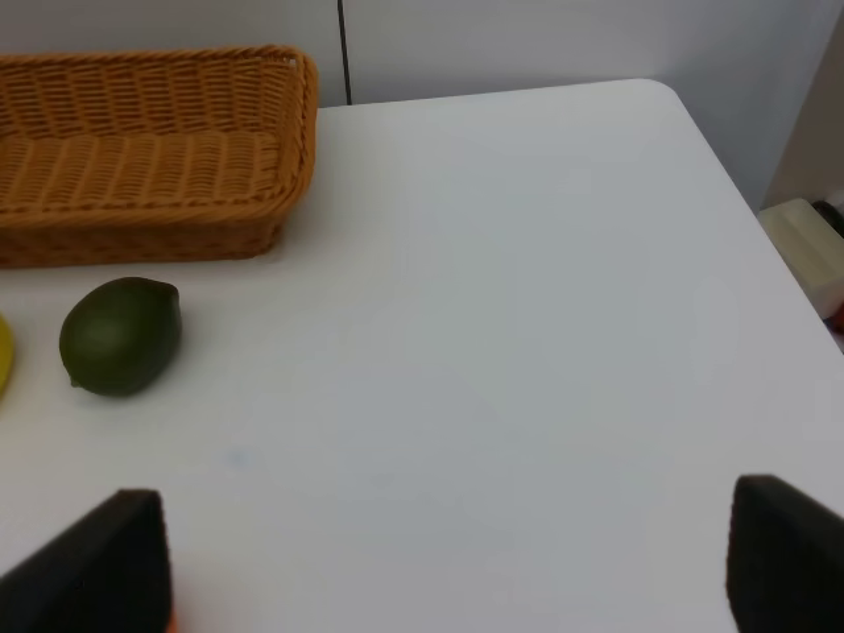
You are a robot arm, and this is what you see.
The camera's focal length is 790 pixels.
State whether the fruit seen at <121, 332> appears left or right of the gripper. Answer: Pretty sure it's left.
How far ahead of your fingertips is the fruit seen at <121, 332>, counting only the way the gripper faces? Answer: 31.0 centimetres.
